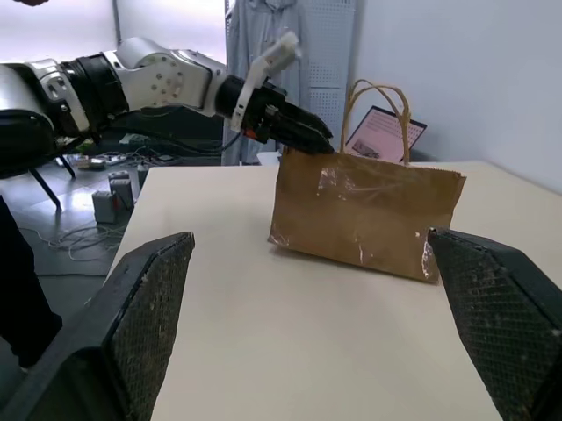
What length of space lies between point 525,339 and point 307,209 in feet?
1.15

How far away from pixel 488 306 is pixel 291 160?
0.34m

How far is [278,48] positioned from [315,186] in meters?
0.15

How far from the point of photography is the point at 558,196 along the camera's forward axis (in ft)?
2.15

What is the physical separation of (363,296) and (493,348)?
0.990ft

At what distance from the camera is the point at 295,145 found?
0.37 metres

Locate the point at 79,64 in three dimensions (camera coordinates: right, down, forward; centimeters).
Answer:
(-18.0, -13.4, 31.5)

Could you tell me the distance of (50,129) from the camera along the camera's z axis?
28.8 centimetres

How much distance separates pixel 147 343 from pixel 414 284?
1.209 feet

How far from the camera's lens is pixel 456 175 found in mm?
370

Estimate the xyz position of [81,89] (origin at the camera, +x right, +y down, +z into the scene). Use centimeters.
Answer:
(-17.7, -11.1, 31.3)

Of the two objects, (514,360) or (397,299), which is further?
(397,299)

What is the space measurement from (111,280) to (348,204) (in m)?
0.35

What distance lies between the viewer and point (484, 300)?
0.08m

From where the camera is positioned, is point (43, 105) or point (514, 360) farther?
point (43, 105)

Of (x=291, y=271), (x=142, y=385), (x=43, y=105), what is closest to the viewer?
(x=142, y=385)

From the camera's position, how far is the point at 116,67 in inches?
12.87

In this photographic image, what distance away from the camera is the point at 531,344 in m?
0.06

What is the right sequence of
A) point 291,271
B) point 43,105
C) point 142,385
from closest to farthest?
point 142,385 < point 43,105 < point 291,271

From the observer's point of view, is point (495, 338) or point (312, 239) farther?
point (312, 239)

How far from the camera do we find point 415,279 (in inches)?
15.44

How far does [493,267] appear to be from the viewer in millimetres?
73

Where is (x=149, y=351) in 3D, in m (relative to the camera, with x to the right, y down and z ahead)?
(-0.026, 0.029, 0.070)
